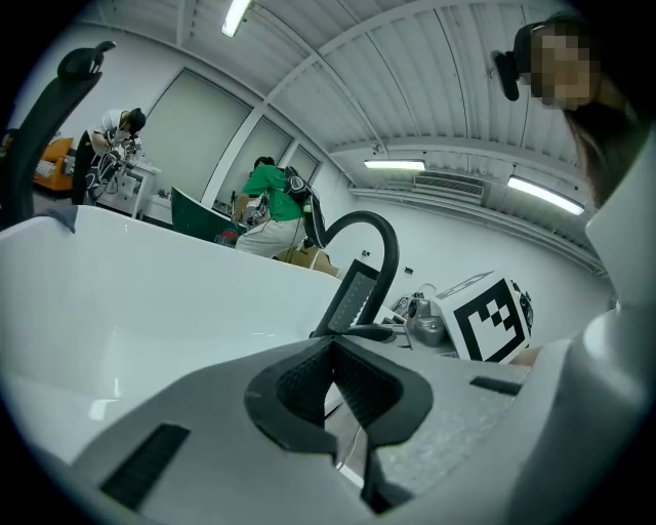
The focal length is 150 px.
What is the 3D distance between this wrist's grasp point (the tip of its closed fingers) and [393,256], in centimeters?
16.8

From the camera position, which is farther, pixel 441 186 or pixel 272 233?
pixel 441 186

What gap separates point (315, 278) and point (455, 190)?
2.903 meters

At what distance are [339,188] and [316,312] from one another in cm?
367.1

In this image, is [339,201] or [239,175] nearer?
[239,175]

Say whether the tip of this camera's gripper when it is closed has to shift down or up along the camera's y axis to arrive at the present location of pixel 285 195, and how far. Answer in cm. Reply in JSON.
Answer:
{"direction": "up", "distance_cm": 58.6}

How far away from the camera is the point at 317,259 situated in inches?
106.02

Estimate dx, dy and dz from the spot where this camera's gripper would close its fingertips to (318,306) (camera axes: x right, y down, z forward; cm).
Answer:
(-9.9, 30.2, 107.5)

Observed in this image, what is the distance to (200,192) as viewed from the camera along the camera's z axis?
7.016 ft

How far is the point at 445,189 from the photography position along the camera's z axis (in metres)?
2.303

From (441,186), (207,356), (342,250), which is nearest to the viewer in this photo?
(207,356)

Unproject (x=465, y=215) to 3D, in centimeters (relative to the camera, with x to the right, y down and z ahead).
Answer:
(281.5, -93.8, 252.5)

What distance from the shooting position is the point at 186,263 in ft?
1.732

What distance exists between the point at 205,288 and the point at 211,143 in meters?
2.925

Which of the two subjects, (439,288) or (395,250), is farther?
(439,288)

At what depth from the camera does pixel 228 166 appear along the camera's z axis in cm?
218.9

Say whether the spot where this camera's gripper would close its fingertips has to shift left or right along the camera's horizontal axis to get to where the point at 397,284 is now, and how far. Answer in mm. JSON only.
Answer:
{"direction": "right", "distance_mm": 1498}

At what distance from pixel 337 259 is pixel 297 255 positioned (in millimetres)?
1673

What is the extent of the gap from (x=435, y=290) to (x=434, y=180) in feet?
6.818

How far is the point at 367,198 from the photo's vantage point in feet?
13.599

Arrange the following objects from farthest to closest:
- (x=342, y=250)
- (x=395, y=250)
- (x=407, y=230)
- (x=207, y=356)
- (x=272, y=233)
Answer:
(x=342, y=250)
(x=407, y=230)
(x=272, y=233)
(x=207, y=356)
(x=395, y=250)

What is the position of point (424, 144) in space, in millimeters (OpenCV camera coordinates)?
(1416, -1747, 1761)

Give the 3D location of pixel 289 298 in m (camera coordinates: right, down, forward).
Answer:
(-0.269, 0.254, 0.998)

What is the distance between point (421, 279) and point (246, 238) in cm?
323.1

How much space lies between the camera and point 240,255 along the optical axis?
27.65 inches

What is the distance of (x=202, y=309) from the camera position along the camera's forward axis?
624mm

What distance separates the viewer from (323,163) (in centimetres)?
338.2
